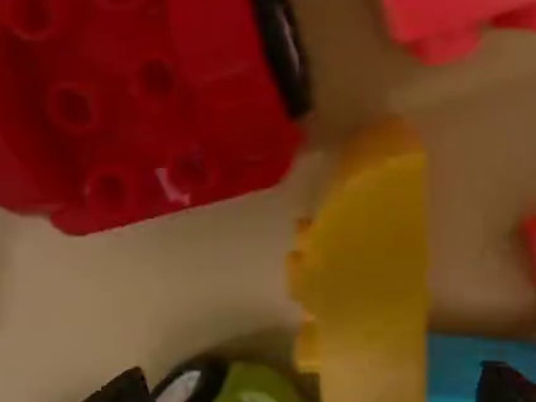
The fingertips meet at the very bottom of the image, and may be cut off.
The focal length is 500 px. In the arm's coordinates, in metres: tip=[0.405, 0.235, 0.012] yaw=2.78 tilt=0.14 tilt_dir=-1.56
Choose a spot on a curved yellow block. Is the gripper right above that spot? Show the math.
Curved yellow block: pixel (373, 297)
Going straight down, the gripper lands at: (316, 389)
Error right in the picture ≈ 0.011 m
Error up in the picture ≈ 0.020 m
Picture right, in the arm's axes = (cos(yaw), sin(yaw)) = (cos(2.78), sin(2.78)) = (-0.935, 0.354)
Picture up, in the arm's axes = (-sin(yaw), cos(yaw)) = (-0.354, -0.935)
Move = error right × picture right + error up × picture up = 0.011 × (-0.935, 0.354) + 0.020 × (-0.354, -0.935) = (-0.017, -0.015) m
Goal = tip + move = (0.405, 0.235) + (-0.017, -0.015) = (0.388, 0.220) m
Distance to move = √((-0.017)² + (-0.015)²) = 0.023 m
Lined up (within 0.02 m)? 0.023 ≥ 0.02, so no
